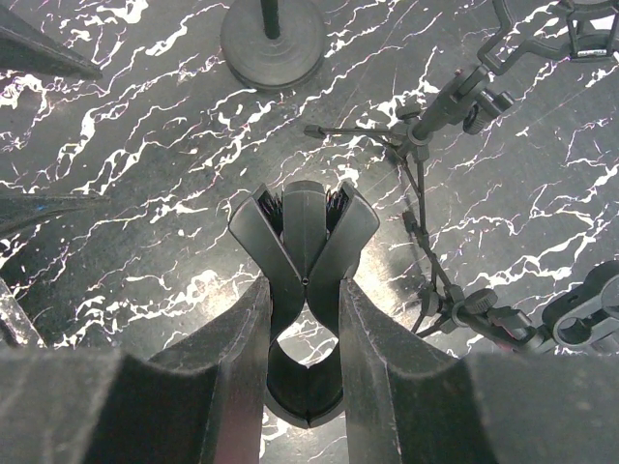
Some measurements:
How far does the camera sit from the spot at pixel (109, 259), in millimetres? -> 417
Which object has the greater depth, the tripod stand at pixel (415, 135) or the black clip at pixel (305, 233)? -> tripod stand
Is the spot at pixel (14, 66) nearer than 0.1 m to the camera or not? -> no
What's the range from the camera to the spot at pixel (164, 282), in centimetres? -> 41.6
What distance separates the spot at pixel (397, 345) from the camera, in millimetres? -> 81
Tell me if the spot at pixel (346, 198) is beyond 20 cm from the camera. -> no
